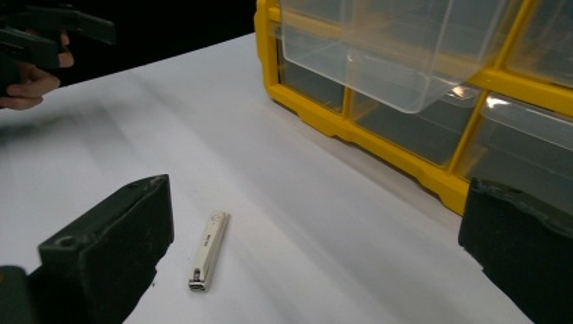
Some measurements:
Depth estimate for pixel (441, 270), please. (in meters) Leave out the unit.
0.214
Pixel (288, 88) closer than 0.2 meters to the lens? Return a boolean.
false
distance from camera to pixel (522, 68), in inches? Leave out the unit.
7.3
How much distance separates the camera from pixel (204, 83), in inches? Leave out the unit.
18.1
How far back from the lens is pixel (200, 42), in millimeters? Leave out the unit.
658
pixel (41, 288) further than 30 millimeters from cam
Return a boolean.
true
